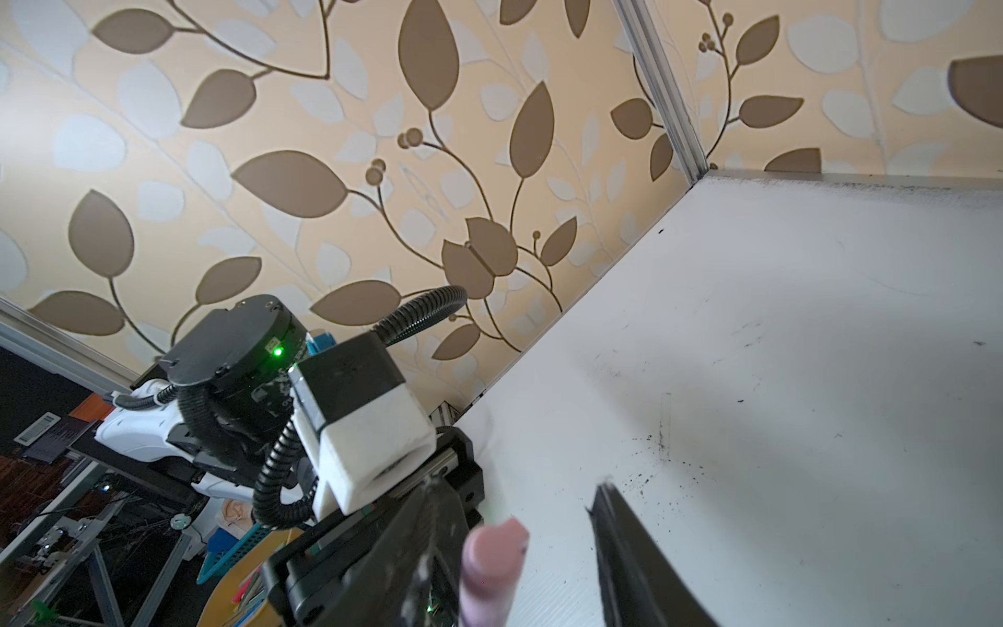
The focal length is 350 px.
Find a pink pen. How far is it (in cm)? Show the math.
Location: (496, 545)
Endpoints: (461, 570), (520, 574)
Span in pixels = √((520 − 461)² + (574 − 570)²) = 59 px
Actual span ≈ 1.3 cm
Depth = focal length × actual span / span in pixels = 350 × 1.3 / 59 = 7.7 cm
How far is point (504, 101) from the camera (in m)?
0.62
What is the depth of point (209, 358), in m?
0.18
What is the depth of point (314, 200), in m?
0.57
